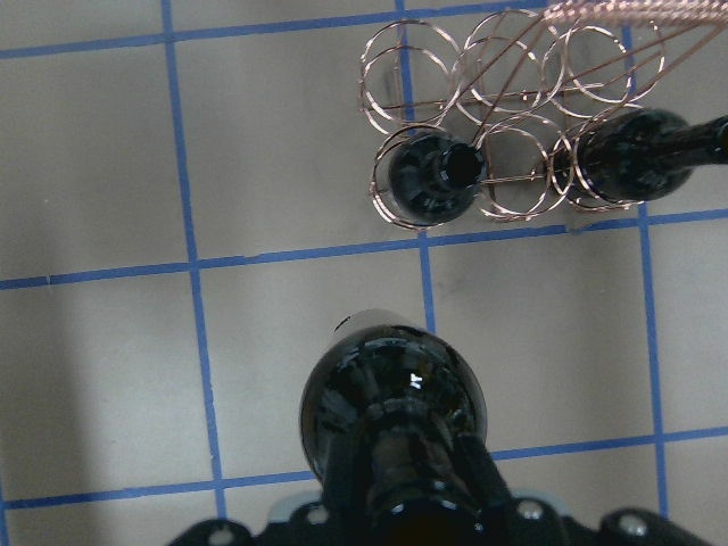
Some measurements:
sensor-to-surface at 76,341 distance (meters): 0.556
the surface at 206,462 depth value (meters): 0.564
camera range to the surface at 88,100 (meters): 0.543
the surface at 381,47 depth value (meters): 0.544
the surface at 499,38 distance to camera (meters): 0.539
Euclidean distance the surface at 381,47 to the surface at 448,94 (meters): 0.085
